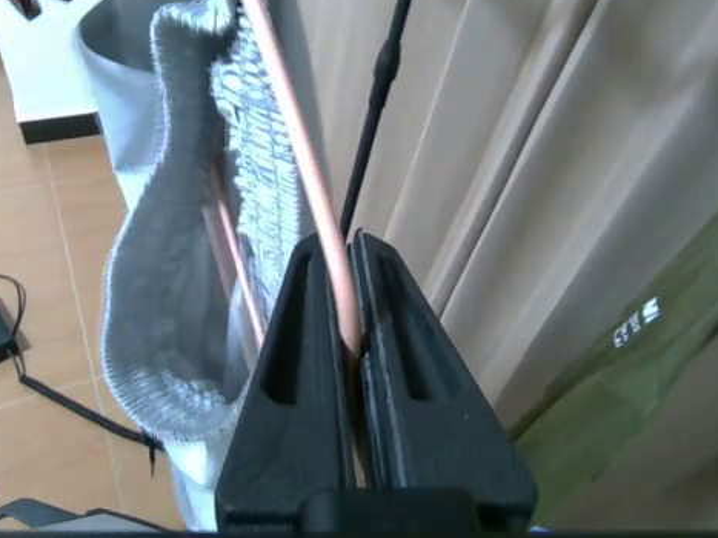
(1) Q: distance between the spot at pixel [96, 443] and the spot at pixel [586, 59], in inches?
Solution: Estimated: 44.1 inches.
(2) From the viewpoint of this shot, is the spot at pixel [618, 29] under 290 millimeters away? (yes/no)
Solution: No
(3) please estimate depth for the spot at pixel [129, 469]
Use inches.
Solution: Roughly 39.1 inches from the viewpoint.
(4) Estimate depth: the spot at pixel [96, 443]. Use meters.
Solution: It's 1.015 meters away.
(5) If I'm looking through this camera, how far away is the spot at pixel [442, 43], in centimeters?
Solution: Roughly 87.4 centimeters from the viewpoint.
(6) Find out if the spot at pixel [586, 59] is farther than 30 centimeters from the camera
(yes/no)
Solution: Yes
